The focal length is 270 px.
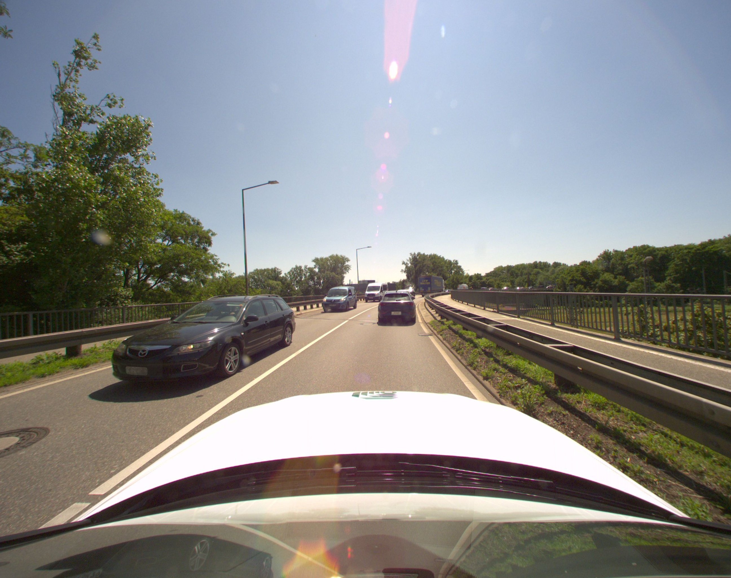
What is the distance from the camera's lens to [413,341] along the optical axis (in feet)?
26.0

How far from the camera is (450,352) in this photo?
256 inches

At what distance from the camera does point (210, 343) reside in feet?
16.1

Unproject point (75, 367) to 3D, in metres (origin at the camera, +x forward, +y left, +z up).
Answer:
(5.43, 5.87, -1.58)

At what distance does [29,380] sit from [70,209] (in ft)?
20.3

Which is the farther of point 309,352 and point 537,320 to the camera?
point 537,320

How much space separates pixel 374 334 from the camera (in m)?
9.40

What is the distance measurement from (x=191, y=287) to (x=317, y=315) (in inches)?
404

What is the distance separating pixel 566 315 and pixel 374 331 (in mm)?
5962

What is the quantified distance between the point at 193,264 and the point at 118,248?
23.9 ft

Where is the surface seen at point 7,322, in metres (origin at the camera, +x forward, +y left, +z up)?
(7.67, 10.17, -0.96)

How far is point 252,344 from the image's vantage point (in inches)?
222

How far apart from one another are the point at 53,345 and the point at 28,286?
9.61 m

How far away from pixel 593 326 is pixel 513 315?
4913mm

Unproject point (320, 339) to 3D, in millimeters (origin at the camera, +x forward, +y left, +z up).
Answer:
(8522, 1555, -1618)

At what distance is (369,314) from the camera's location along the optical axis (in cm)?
1666

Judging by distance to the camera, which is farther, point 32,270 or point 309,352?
point 32,270

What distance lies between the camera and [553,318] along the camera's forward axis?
27.5 ft

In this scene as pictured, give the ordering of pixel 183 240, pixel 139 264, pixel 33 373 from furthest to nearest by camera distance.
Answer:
pixel 183 240
pixel 139 264
pixel 33 373

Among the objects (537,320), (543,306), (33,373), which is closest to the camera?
(33,373)

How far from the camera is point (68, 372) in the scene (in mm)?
5227

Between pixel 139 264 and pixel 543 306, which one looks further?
pixel 139 264

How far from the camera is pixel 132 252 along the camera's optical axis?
10.2 m
